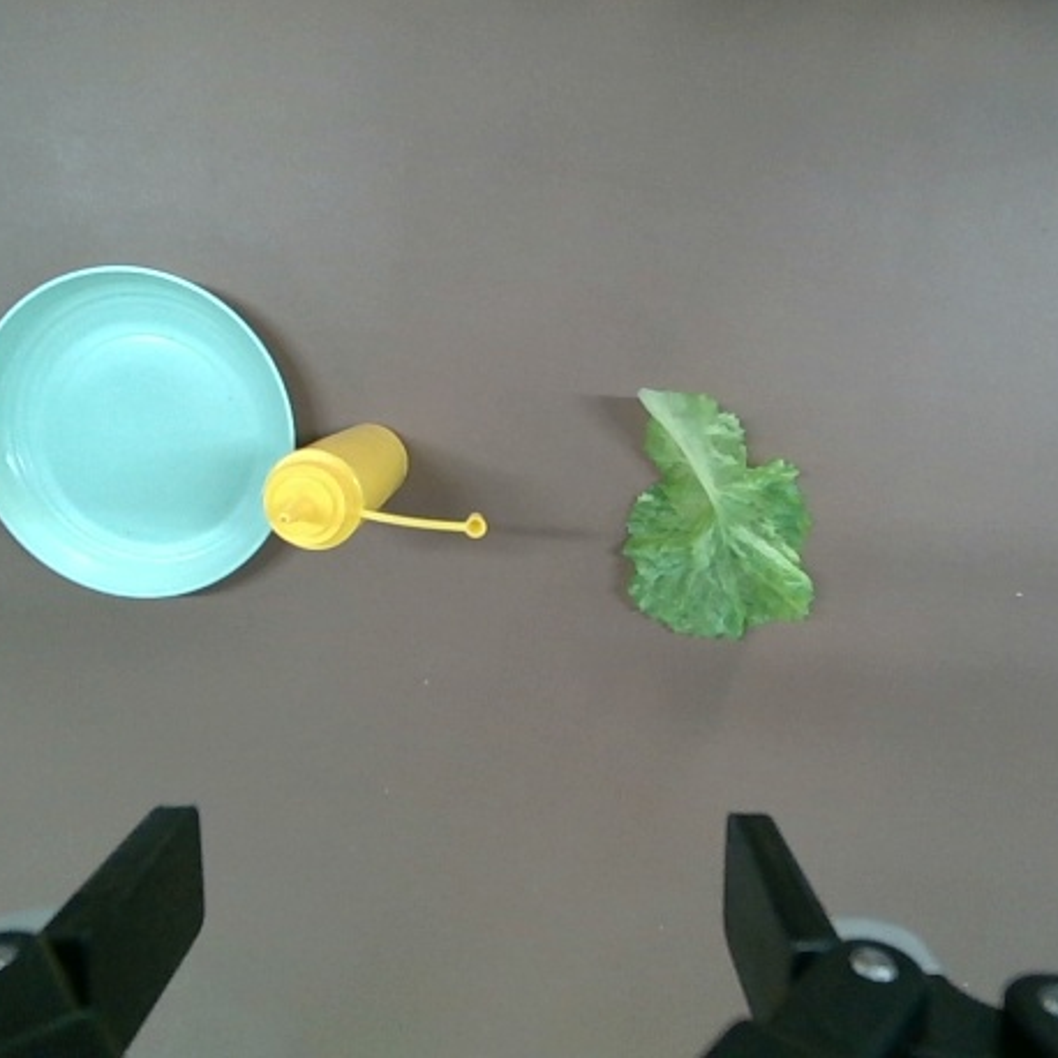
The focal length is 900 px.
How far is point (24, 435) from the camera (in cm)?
54.6
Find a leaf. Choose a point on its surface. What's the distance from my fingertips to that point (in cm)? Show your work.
Where the fingertips would meet: at (470, 832), depth ≈ 16.4 cm
Leaf: at (717, 532), depth ≈ 53.6 cm
Ahead = object depth − fingertip depth = 53.6 − 16.4 = 37.2 cm
Right of the fingertips ≈ 12.3 cm
Down from the fingertips ≈ -4.5 cm
Straight-line distance = √(ahead² + right² + down²) = √(37.2² + 12.3² + (-4.5)²) = 39.4 cm
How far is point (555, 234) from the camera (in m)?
0.524
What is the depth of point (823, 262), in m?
0.522
